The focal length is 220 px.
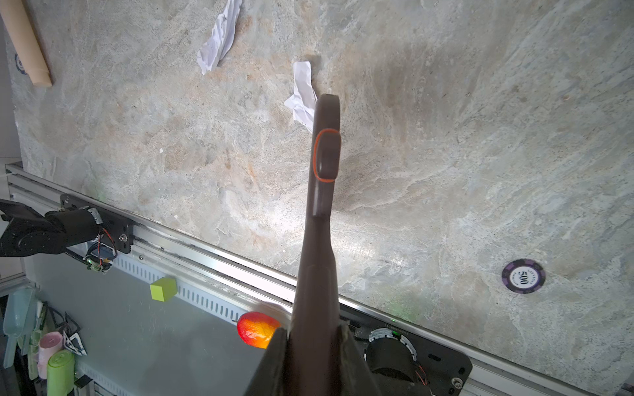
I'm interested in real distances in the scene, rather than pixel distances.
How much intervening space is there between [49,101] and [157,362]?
1.846ft

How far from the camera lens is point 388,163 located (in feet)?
0.926

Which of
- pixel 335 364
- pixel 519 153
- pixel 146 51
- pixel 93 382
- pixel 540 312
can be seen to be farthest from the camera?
pixel 93 382

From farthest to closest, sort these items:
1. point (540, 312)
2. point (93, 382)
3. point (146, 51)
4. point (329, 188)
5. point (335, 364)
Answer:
point (93, 382) > point (146, 51) > point (540, 312) > point (329, 188) > point (335, 364)

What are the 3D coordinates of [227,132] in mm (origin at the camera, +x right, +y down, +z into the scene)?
(-120, -118, 343)

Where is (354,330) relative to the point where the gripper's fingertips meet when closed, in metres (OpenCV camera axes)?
(0.073, 0.110, 0.234)

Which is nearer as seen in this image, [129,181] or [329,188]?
[329,188]

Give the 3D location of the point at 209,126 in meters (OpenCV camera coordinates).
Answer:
(-0.151, -0.130, 0.350)

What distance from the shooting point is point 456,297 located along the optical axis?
0.951 ft

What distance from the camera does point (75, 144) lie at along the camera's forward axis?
0.451m

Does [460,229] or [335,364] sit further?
[460,229]

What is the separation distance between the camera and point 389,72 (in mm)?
262

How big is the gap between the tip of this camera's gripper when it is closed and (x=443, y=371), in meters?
0.241

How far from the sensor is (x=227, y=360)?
1.431 feet

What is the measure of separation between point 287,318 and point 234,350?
0.472 feet

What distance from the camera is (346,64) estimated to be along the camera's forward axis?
274 mm

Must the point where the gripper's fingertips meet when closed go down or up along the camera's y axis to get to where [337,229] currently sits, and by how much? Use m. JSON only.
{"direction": "up", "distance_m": 0.029}

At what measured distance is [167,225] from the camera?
42.1 cm

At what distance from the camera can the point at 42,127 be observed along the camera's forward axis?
47.2 centimetres

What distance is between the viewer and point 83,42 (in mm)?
391

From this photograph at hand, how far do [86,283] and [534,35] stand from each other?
2.883ft

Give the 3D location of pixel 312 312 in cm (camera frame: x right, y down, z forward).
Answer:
(0.3, 3.6, 8.8)

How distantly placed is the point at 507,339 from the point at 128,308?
2.274 feet

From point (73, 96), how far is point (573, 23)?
0.726 metres

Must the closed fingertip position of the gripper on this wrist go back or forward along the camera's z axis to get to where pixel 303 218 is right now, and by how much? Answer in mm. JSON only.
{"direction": "forward", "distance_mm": 239}

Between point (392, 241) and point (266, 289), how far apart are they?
0.707 ft

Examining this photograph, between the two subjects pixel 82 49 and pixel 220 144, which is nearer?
pixel 220 144
